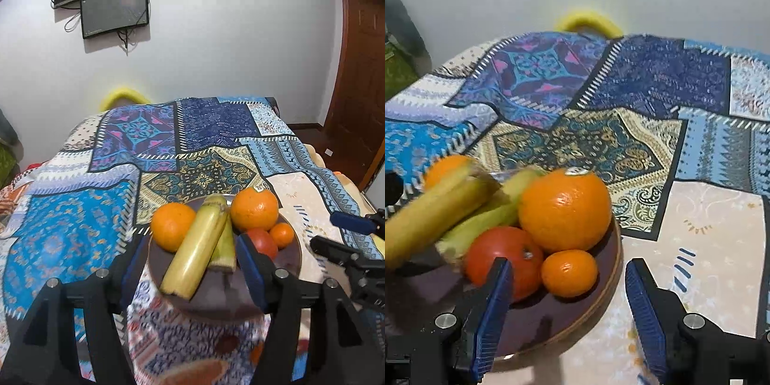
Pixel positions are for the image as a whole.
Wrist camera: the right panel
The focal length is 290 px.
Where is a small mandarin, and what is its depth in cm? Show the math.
Pixel: (569, 273)
Endpoints: (542, 281), (598, 267)
Span in pixels = √((598 − 542)² + (281 − 267)²) = 58 px
True span ≈ 3.5 cm
Depth = focal length × true span / span in pixels = 290 × 3.5 / 58 = 17.5 cm
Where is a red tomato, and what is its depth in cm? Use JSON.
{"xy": [494, 243], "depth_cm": 16.7}
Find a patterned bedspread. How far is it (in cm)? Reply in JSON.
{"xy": [739, 213], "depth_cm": 21.2}
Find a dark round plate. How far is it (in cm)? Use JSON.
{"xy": [603, 288], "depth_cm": 17.0}
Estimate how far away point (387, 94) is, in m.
1.228
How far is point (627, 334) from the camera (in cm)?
16.5
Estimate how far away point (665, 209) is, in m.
0.234
